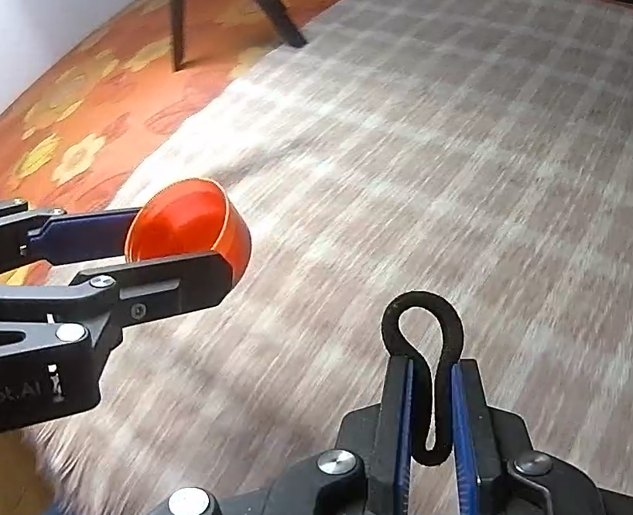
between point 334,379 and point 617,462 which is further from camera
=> Point 334,379.
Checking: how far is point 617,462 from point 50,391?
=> 0.19 metres.
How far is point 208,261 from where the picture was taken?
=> 0.15 metres.
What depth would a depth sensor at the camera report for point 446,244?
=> 0.23 metres.
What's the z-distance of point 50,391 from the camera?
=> 0.09 metres.
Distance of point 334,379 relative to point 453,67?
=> 0.24 metres.
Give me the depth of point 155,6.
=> 0.65 metres.
